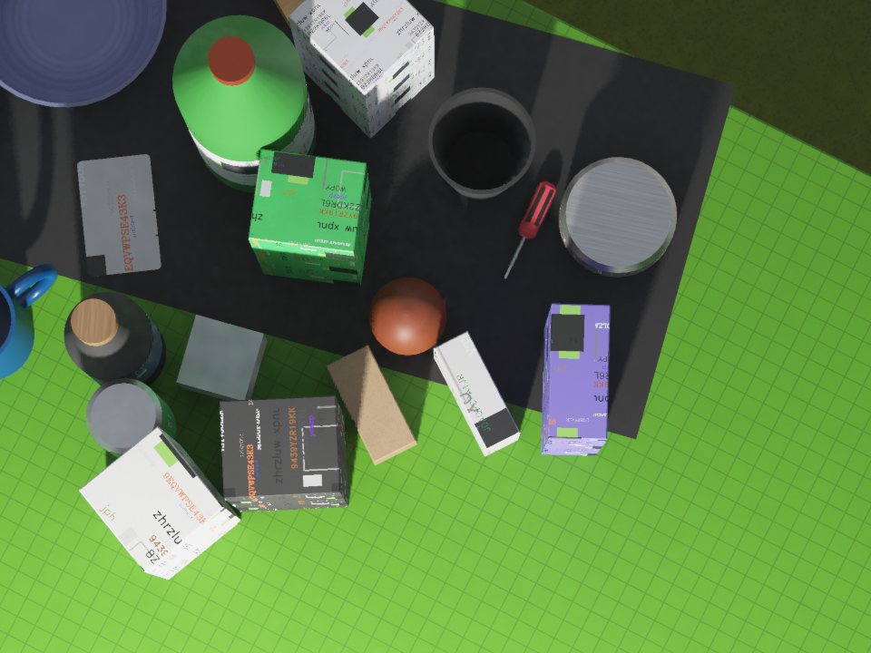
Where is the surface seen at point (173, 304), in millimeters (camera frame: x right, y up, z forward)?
(-192, 16, 2489)

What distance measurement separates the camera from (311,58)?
2.397 metres

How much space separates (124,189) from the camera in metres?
2.497

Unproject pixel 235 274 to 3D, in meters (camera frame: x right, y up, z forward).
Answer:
(-0.147, 0.038, 2.492)

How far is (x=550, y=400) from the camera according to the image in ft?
7.560

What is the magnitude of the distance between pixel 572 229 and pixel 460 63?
0.512 feet

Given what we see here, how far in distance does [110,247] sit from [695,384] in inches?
17.38

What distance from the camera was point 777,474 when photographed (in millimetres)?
2477

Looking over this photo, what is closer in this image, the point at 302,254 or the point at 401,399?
the point at 302,254

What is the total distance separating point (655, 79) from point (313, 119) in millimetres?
260

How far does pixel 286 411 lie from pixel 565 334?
19.8 cm

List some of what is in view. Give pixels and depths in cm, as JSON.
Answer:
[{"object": "card", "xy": [119, 215], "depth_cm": 249.5}, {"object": "can", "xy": [126, 414], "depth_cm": 234.7}]

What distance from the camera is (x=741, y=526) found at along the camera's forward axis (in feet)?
8.113

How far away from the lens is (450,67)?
2.507 m

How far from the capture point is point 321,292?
8.170 ft

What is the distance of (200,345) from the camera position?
95.89 inches

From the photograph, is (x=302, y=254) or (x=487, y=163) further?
(x=487, y=163)
